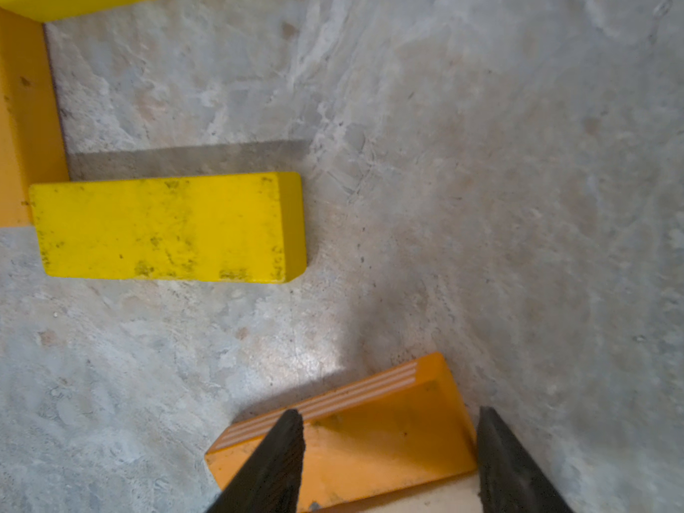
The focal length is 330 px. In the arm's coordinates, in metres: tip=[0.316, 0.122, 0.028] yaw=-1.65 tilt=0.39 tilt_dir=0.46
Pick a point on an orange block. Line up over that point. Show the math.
Orange block: at (375, 431)
Spot straight below the gripper: (387, 420)
Gap right in the picture ≈ -0.004 m
Gap up in the picture ≈ -0.004 m
Picture right, in the arm's axes = (cos(yaw), sin(yaw)) = (cos(-1.65), sin(-1.65)) = (-0.079, -0.997)
Picture up, in the arm's axes = (-sin(yaw), cos(yaw)) = (0.997, -0.079)
Move = gap right · picture right + gap up · picture up = -0.004 · (-0.079, -0.997) + (-0.004) · (0.997, -0.079) = (-0.004, 0.004) m
Goal = tip + move = (0.316, 0.122) + (-0.004, 0.004) = (0.312, 0.126) m
Length of the move = √((-0.004)² + 0.004²) = 0.006 m
Lined up before moving (within 0.02 m)? 0.006 < 0.02, so yes
